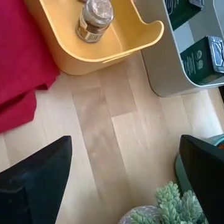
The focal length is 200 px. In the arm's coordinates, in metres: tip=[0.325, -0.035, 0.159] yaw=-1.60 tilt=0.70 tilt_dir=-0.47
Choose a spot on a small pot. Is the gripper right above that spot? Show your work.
Small pot: pixel (138, 213)
Spot straight below the gripper: (70, 156)
Gap right in the picture ≈ 0.066 m
Gap up in the picture ≈ -0.060 m
Picture right, in the arm's axes = (cos(yaw), sin(yaw)) = (cos(-1.60), sin(-1.60)) = (-0.029, -1.000)
Picture up, in the arm's axes = (-sin(yaw), cos(yaw)) = (1.000, -0.029)
Move = gap right × picture right + gap up × picture up = 0.066 × (-0.029, -1.000) + (-0.060) × (1.000, -0.029) = (-0.062, -0.064) m
Target = tip + move = (0.325, -0.035) + (-0.062, -0.064) = (0.263, -0.099) m
Distance to move = √((-0.062)² + (-0.064)²) = 0.089 m
Lined up (within 0.02 m)? 0.089 ≥ 0.02, so no
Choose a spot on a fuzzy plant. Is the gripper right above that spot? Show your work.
Fuzzy plant: pixel (174, 208)
Spot straight below the gripper: (70, 156)
Gap right in the picture ≈ 0.092 m
Gap up in the picture ≈ -0.052 m
Picture right, in the arm's axes = (cos(yaw), sin(yaw)) = (cos(-1.60), sin(-1.60)) = (-0.029, -1.000)
Picture up, in the arm's axes = (-sin(yaw), cos(yaw)) = (1.000, -0.029)
Move = gap right × picture right + gap up × picture up = 0.092 × (-0.029, -1.000) + (-0.052) × (1.000, -0.029) = (-0.055, -0.090) m
Target = tip + move = (0.325, -0.035) + (-0.055, -0.090) = (0.270, -0.125) m
Distance to move = √((-0.055)² + (-0.090)²) = 0.105 m
Lined up (within 0.02 m)? 0.105 ≥ 0.02, so no
